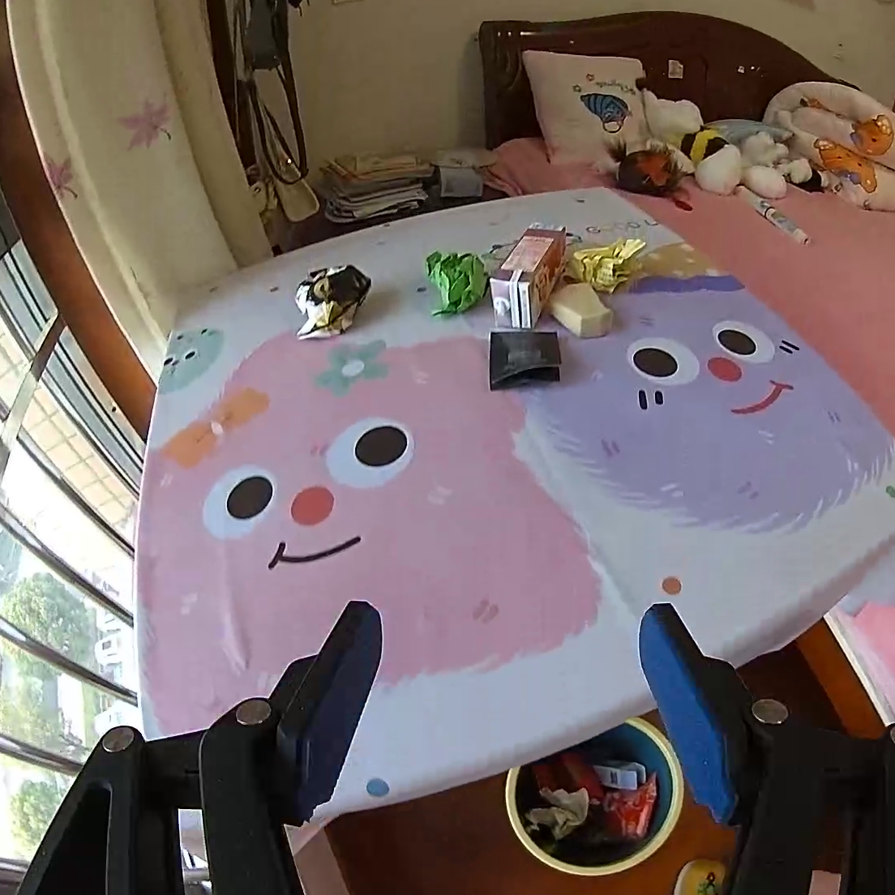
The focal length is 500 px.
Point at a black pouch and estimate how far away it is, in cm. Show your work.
Pixel: (524, 357)
Edge pixels: (488, 360), (561, 360)
Size in the image = 561 - 488 = 73 px
Actual size ≈ 6.3 cm
Distance = focal length × actual size / size in the image = 500 × 6.3 / 73 = 43.2 cm
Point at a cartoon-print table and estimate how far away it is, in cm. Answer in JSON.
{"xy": [488, 503], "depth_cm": 34.5}
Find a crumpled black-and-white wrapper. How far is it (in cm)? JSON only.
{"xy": [329, 301], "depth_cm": 44.1}
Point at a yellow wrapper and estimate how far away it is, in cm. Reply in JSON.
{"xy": [605, 260], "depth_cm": 46.7}
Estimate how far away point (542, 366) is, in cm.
40.6
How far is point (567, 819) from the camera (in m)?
0.638
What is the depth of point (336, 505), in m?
0.349
